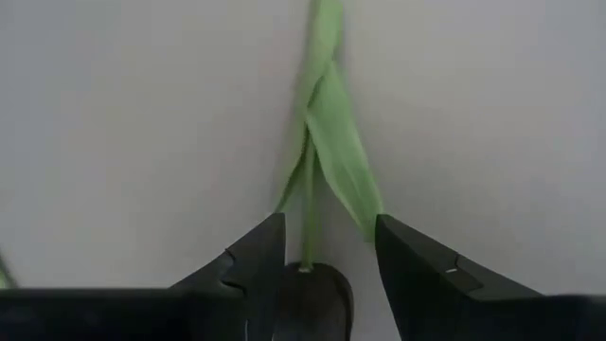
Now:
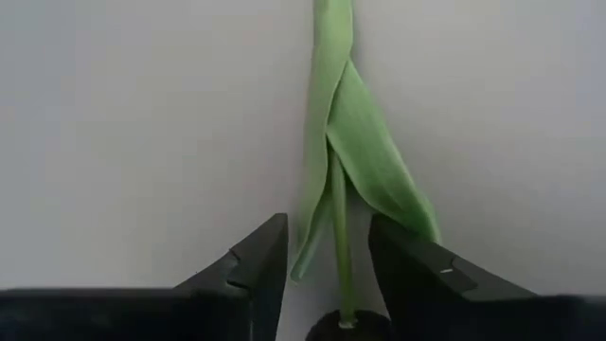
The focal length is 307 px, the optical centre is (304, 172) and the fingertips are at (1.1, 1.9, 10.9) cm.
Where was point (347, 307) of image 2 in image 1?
[307, 257]
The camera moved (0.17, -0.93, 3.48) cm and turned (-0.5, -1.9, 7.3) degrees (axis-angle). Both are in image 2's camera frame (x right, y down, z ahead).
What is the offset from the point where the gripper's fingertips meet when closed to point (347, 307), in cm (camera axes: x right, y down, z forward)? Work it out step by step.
Match in image 1: (307, 257)
Lens distortion: small
Corrected for the turn = (307, 257) rotated by (0.5, 1.9, -7.3) degrees = (328, 253)
Disparity in y = 253 − 307 = -54 px
Pixels from centre = 253 − 172 = 81 px
Depth = (focal length × move down − pixels from centre × move ahead) ÷ disparity = (307 × (-0.93) − 81 × 3.48) ÷ (-54) = (-285.51 − 281.88) ÷ (-54) = -567.39 ÷ (-54) = 10.5 cm
Right of the camera = (x − centre x) × depth ÷ focal length = (347 − 304) × 10.5 ÷ 307 = 1.5 cm
Down from the camera = (y − centre y) × depth ÷ focal length = (307 − 172) × 10.5 ÷ 307 = 4.6 cm
From the fingertips = (right, down, depth) − fingertips = (1.5, 4.6, 10.5) − (1.1, 1.9, 10.9) = (0.4, 2.7, -0.4) cm
Between the fingers? no
